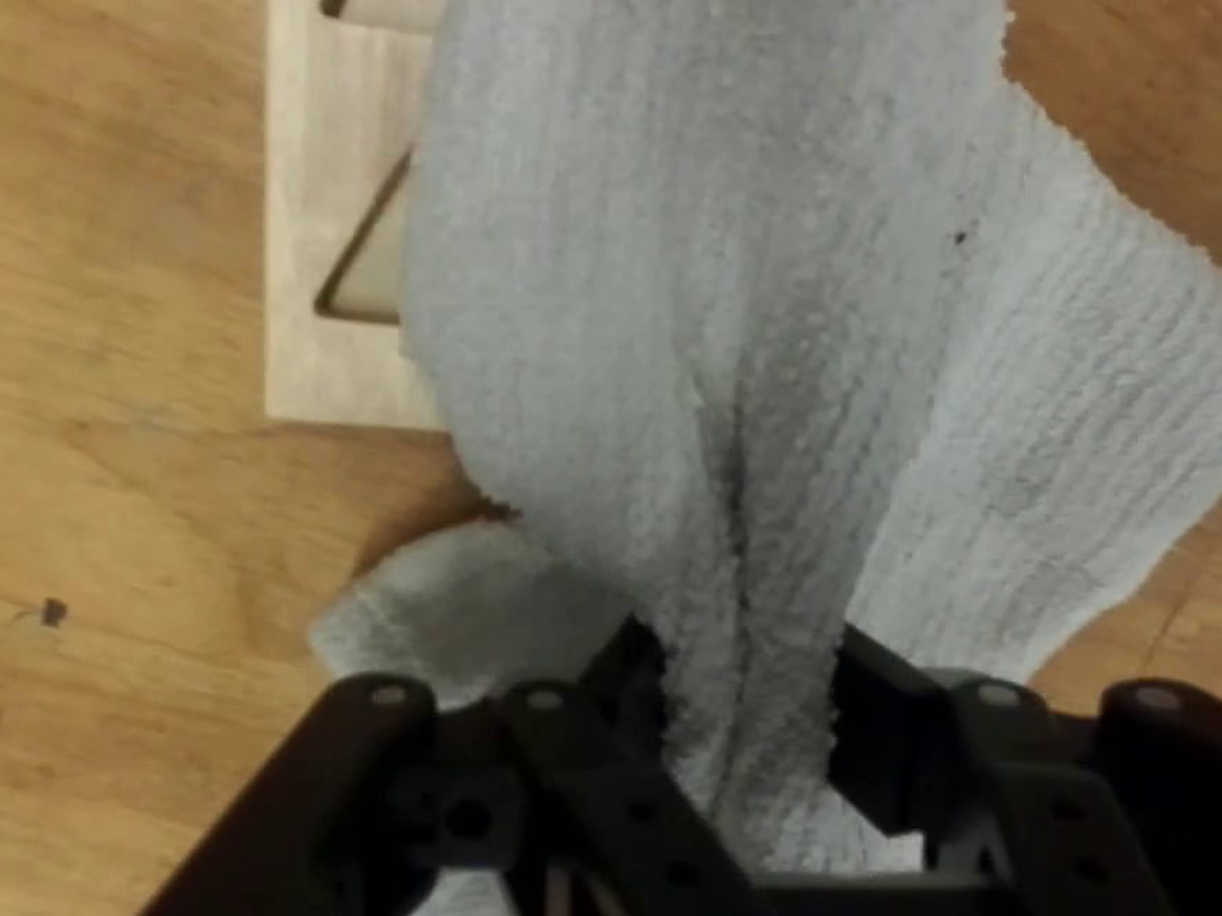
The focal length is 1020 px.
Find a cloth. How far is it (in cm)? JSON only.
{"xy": [858, 381], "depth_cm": 15.0}
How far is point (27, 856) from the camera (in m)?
0.230
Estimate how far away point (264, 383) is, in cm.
19.9
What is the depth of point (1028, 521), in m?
0.175
